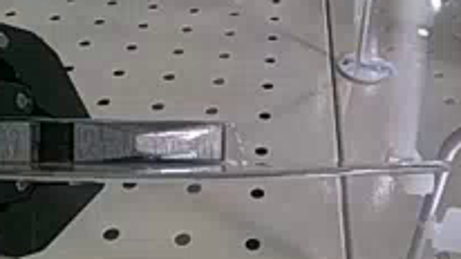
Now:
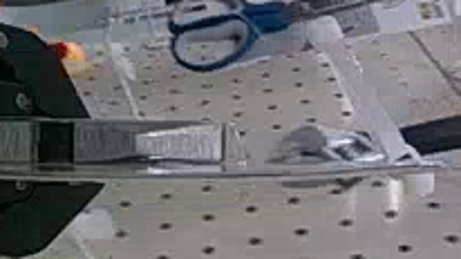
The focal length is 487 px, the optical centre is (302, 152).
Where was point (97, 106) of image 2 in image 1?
out of view
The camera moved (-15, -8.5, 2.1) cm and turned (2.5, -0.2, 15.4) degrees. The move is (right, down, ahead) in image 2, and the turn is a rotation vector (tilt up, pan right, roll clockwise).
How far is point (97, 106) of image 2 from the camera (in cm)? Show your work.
In image 1: out of view, so can't triangulate
Depth by eye ~ 45.1 cm
